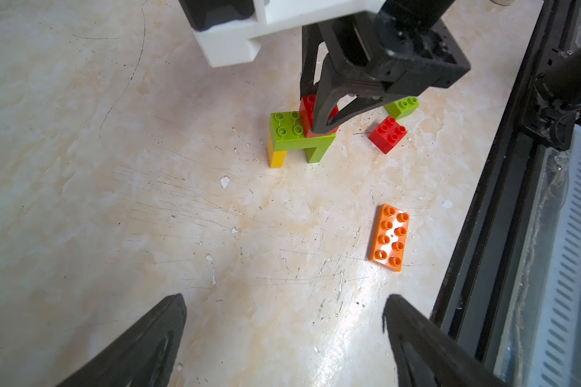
(1) For alignment with the yellow leg located at (x=276, y=155), what lateral step should the arm take? I need it in centimeters.
Solution: Left: 0.3cm.
(2) For alignment with the orange brick located at (x=393, y=219), what lateral step should the arm take?
a: left: 12.9cm
b: right: 12.9cm
Solution: b: right: 12.9cm
(3) Forward gap along the approach axis between gripper tips and the orange brick located at (x=393, y=219)?
a: 14.1cm
b: 6.8cm
Solution: a: 14.1cm
